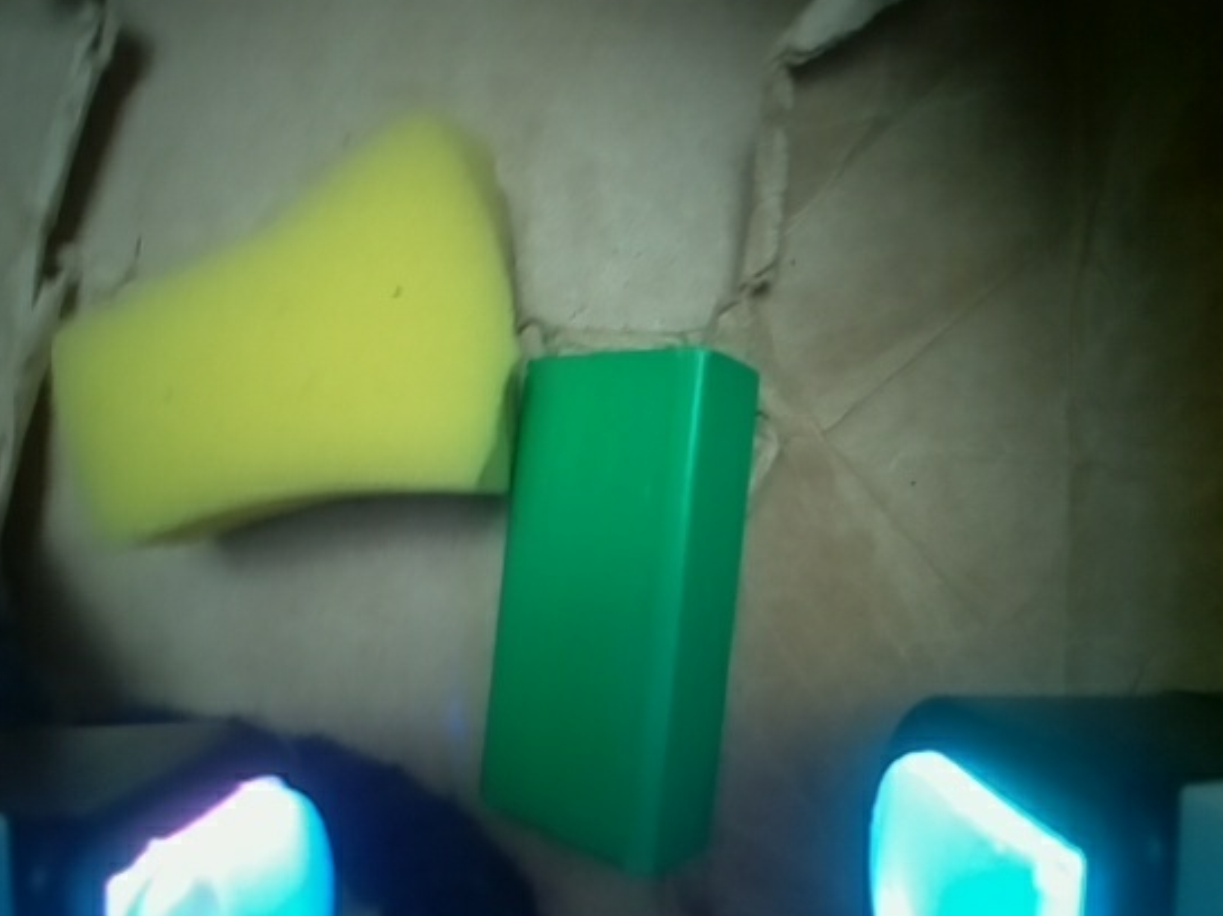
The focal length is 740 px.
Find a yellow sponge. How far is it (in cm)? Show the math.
Pixel: (332, 357)
Endpoints: (51, 356), (511, 297)
Size in pixels = √((511 - 51)² + (356 - 297)²) = 464 px
Real size ≈ 5.3 cm
Distance from the camera = focal length · real size / size in pixels = 740 · 5.3 / 464 = 8.5 cm
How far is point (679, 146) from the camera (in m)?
0.108
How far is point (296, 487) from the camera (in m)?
0.083
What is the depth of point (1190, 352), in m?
0.097
